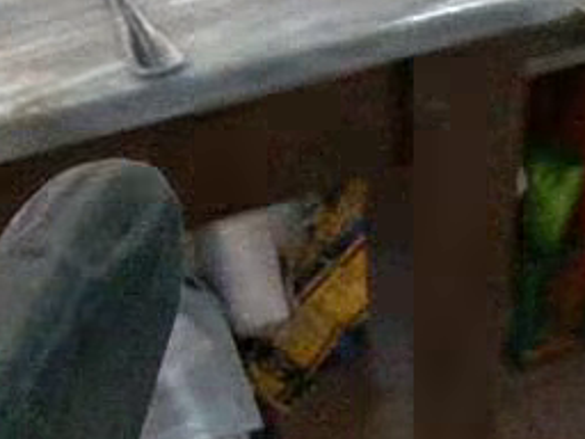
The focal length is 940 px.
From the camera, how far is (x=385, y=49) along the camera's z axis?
1.185 feet

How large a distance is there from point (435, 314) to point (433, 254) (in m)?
0.04

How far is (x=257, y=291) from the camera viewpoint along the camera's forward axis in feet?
2.98

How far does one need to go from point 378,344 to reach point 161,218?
475 millimetres

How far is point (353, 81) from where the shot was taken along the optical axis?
0.40m

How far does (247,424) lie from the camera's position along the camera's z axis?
0.81 metres

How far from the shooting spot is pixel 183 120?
373 mm

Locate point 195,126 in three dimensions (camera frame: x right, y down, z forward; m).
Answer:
(-0.038, -0.037, 0.377)

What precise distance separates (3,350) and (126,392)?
23 millimetres

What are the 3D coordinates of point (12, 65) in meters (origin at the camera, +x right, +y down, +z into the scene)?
(-0.099, -0.056, 0.346)

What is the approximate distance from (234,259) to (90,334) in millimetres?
821

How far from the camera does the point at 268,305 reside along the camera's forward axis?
92.3 centimetres

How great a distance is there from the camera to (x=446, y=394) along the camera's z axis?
1.811ft

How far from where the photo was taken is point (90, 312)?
77 millimetres

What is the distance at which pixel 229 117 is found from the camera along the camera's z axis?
382 mm

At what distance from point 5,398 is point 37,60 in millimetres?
300

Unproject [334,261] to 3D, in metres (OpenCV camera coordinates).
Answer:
(0.042, 0.040, 0.891)
